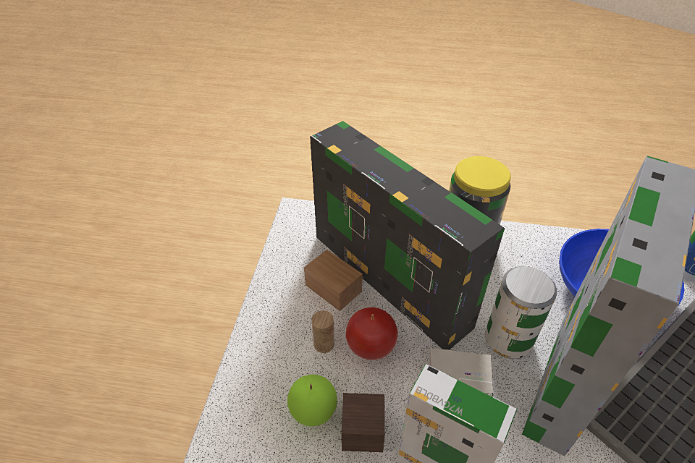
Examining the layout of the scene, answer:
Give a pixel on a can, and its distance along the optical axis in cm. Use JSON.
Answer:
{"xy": [520, 311], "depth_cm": 62.8}

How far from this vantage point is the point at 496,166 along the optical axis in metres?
0.773

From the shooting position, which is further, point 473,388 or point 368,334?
point 368,334

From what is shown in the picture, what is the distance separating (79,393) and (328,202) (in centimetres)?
109.0

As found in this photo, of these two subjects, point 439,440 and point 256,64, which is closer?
point 439,440

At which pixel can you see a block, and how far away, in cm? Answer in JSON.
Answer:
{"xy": [363, 422], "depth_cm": 59.0}

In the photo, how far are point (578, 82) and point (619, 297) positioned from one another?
8.249 feet

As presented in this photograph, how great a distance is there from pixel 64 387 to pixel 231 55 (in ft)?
6.447

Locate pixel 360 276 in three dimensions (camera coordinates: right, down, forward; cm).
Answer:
(1.9, 6.6, 75.4)

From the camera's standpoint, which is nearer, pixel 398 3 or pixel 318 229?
pixel 318 229

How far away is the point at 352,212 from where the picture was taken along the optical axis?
72.7 cm

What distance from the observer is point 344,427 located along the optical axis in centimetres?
58.6

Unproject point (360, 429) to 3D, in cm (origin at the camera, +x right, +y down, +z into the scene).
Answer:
(1.5, 22.3, 58.4)

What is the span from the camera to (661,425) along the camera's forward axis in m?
0.623

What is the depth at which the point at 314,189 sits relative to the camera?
784 millimetres

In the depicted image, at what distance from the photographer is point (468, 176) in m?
0.756

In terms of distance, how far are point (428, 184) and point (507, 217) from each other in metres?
1.368

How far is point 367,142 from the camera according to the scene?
70.7 centimetres

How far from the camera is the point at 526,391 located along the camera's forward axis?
66.9cm
